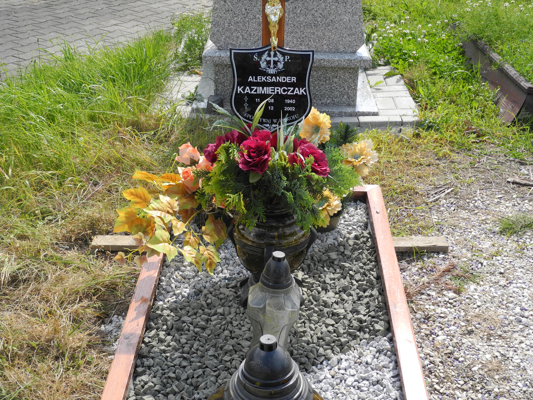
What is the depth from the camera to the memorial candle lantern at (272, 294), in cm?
190.1
